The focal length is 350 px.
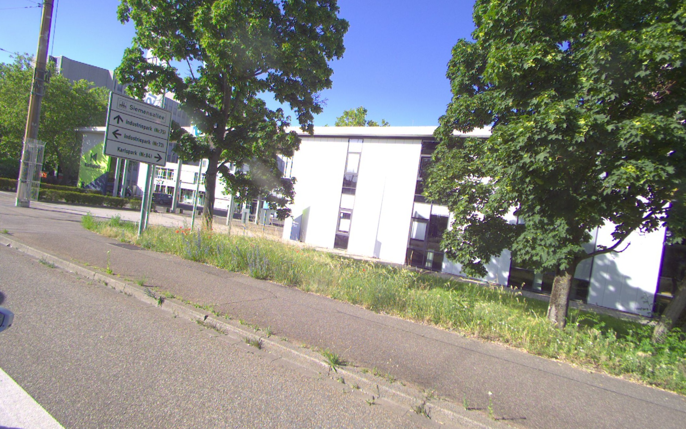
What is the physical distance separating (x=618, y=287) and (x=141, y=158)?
20.6m

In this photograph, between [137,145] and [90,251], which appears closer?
[90,251]

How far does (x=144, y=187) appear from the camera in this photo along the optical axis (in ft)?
259

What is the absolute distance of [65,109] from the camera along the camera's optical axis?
4531cm

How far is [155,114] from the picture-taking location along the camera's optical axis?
11.3 metres

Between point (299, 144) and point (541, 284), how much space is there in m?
15.1

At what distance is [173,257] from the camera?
9.23 metres

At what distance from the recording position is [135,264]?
24.8 feet

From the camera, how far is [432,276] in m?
17.4

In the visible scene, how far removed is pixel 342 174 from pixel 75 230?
52.7 ft

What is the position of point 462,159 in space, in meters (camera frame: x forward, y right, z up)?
(9.81, 3.29, 1.72)

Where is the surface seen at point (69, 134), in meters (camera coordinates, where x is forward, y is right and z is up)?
(44.07, -34.37, 10.82)

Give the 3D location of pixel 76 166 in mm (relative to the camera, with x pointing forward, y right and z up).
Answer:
(48895, -37147, 7762)

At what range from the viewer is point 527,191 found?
20.5 ft

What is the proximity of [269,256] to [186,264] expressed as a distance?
1989 millimetres

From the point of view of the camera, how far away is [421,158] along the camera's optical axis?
2197cm

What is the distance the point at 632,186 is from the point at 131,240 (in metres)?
12.8

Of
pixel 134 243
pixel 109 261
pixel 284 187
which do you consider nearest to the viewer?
pixel 109 261

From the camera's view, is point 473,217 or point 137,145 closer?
point 473,217

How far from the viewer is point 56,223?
13.4m

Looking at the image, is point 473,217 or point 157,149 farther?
point 157,149

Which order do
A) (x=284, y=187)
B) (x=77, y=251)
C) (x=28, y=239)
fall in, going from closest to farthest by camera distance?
1. (x=77, y=251)
2. (x=28, y=239)
3. (x=284, y=187)

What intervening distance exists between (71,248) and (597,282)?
2070 cm
